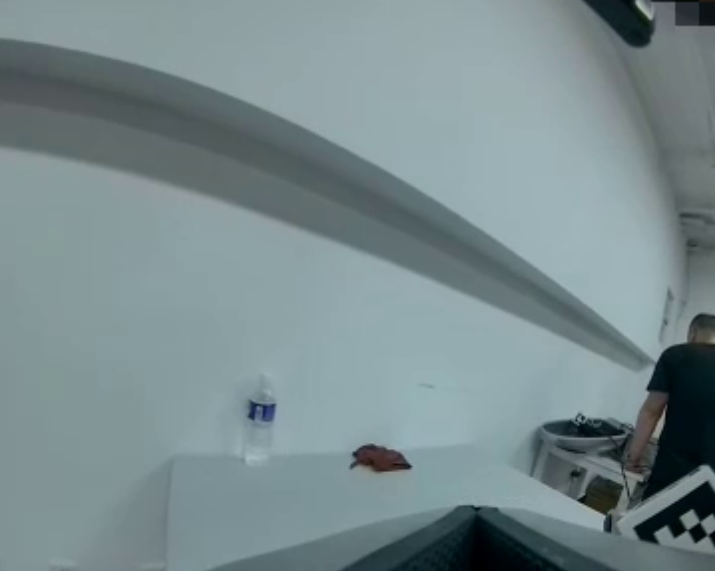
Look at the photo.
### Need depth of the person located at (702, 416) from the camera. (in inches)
approx. 20.7 in

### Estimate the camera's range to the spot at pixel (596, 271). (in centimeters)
approx. 110.7 cm

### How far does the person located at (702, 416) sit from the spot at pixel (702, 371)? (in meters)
approx. 0.178 m

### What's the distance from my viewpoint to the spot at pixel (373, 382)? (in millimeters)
approx. 840 mm

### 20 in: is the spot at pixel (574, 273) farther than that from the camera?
yep

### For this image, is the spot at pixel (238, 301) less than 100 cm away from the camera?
yep

